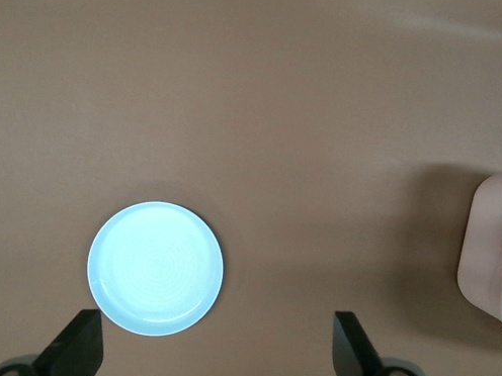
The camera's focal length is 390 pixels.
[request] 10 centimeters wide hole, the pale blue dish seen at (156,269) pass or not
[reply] No
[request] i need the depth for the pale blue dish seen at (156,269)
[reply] Approximately 21.8 inches
